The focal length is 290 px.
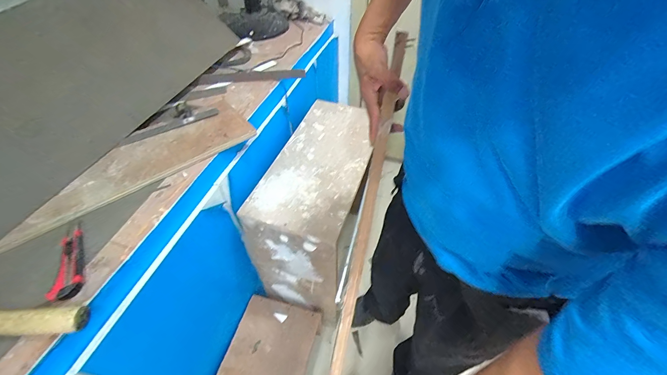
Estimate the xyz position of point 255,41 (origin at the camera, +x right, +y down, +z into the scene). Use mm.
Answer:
(-315, -586, 1168)

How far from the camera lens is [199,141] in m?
0.74

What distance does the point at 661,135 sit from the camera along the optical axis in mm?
119

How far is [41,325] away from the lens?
17.27 inches

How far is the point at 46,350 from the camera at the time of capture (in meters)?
0.44

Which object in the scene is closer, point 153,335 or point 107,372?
point 107,372

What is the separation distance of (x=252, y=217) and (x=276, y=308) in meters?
0.45

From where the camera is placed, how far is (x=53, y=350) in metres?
0.44

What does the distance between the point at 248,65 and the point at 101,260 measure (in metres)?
0.77

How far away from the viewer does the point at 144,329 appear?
1.992 feet

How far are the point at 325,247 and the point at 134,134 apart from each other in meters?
0.57

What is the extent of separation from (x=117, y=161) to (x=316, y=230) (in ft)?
1.65

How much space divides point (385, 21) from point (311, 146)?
1.827 feet

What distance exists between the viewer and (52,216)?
1.917 feet

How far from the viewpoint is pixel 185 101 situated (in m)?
0.87

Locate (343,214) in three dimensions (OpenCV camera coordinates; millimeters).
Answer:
(28, 73, 790)

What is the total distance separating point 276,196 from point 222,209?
5.91 inches

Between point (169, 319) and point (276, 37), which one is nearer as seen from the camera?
point (169, 319)

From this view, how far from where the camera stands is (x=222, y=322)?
93.5 cm

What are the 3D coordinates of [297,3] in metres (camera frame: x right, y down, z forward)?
(-0.157, -0.812, 1.282)

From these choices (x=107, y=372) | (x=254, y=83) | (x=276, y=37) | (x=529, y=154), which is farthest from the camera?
(x=276, y=37)

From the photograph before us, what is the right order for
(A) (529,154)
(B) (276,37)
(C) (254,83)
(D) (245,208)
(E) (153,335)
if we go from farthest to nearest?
1. (B) (276,37)
2. (C) (254,83)
3. (D) (245,208)
4. (E) (153,335)
5. (A) (529,154)

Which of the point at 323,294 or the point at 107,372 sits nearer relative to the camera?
the point at 107,372
